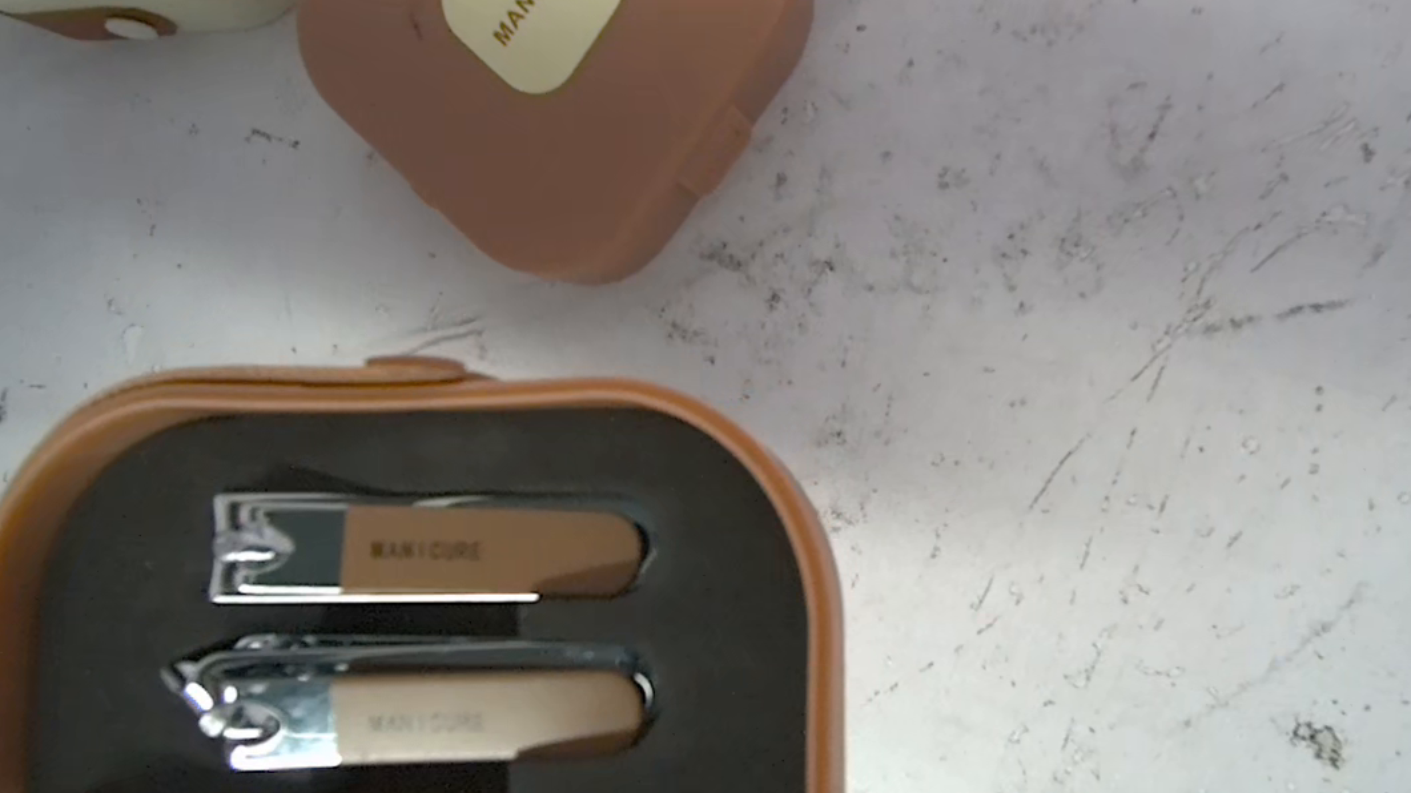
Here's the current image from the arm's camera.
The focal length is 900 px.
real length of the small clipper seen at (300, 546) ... 2 inches
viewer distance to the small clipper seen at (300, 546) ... 4 inches
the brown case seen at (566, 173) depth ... 8 inches
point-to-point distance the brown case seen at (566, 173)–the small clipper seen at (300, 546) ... 5 inches
